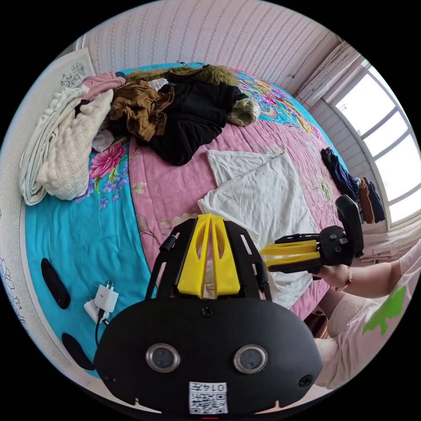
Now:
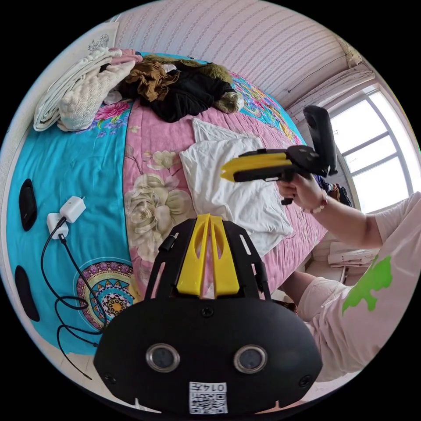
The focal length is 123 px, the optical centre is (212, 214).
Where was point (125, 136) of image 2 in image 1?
[131, 201]
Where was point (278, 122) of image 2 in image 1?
[295, 117]
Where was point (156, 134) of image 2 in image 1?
[168, 190]
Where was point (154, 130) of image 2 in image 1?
[164, 185]
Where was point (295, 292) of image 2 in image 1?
[327, 308]
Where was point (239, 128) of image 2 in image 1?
[262, 144]
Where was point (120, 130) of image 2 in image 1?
[123, 193]
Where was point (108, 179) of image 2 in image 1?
[131, 263]
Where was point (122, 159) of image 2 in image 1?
[137, 236]
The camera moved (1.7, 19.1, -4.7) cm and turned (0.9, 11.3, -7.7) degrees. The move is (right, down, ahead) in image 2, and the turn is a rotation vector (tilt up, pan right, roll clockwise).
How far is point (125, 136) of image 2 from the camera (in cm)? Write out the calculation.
Same point in image 1: (131, 201)
Lens distortion: too large to triangulate
Estimated depth: about 29.4 cm
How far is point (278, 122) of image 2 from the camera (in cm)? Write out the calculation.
Same point in image 1: (295, 117)
Lens distortion: too large to triangulate
Estimated depth: about 101.4 cm
